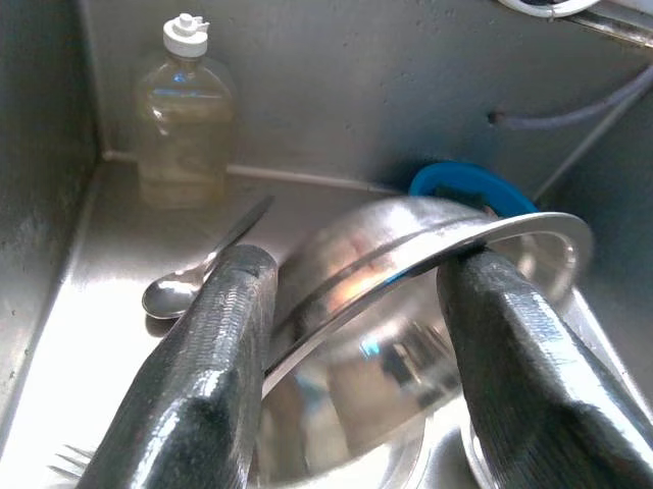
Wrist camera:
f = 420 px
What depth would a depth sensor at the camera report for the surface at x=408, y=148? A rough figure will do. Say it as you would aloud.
four hundred twenty-two millimetres
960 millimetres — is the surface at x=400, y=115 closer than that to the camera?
yes
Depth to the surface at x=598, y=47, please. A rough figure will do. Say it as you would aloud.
three hundred sixty-two millimetres
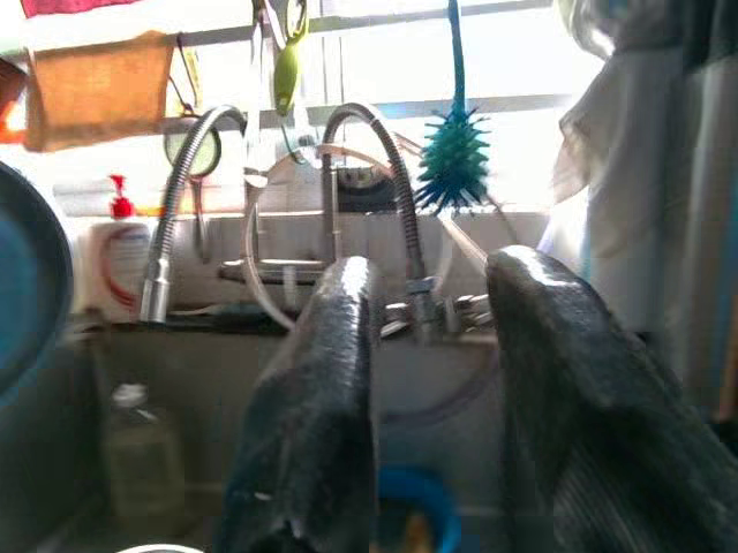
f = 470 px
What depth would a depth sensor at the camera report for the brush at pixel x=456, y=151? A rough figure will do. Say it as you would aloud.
three hundred sixty-one millimetres
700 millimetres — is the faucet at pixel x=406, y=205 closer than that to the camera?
yes
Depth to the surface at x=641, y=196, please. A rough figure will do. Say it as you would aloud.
three hundred fifty-three millimetres
